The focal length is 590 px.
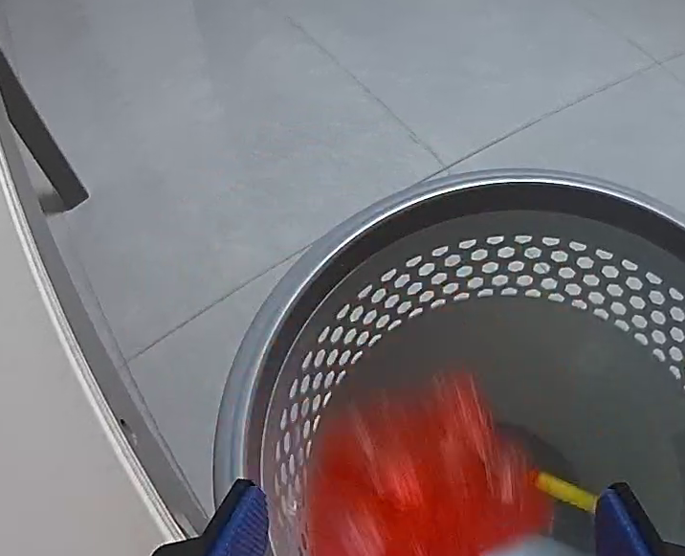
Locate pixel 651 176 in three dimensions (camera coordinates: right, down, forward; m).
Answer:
(0.659, -0.236, 1.137)

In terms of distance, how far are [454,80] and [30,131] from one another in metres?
0.948

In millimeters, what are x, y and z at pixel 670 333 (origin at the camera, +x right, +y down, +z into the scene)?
(167, 26, 267)

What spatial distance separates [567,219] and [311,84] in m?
1.184

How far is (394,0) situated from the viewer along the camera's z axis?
1.525 m

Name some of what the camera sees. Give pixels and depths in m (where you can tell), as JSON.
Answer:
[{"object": "red plastic bag", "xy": [416, 500]}, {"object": "yellow foam dart", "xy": [564, 491]}, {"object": "perforated grey waste basket", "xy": [534, 311], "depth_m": 0.319}]

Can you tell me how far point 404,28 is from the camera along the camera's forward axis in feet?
4.752

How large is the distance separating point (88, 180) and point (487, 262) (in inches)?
47.64

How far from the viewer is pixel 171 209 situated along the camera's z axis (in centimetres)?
119.9

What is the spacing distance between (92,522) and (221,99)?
1.307m

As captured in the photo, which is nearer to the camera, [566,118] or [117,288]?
[117,288]

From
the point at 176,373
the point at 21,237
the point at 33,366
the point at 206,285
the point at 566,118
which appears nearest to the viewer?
the point at 33,366

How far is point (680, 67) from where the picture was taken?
1.327 m

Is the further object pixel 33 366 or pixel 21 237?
pixel 21 237

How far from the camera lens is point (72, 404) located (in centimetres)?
20.2

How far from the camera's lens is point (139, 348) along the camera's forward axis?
104.1 cm

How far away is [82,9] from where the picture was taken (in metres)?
1.718

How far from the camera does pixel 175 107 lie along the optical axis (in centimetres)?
136.7
